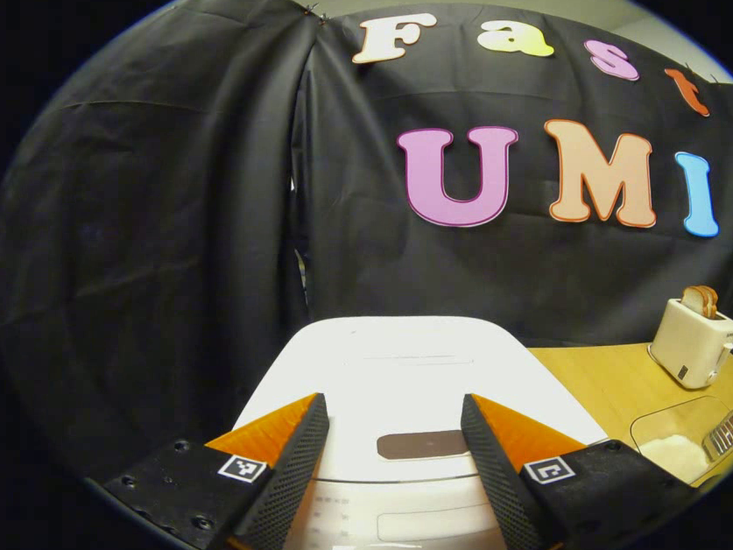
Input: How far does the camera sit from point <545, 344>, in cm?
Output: roughly 61 cm
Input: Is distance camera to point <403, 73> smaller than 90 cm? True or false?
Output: true
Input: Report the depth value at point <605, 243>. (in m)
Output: roughly 0.49 m
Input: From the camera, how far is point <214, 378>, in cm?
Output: roughly 54 cm
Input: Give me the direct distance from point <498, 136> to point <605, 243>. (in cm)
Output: roughly 39 cm
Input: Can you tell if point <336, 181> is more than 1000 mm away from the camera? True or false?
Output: false
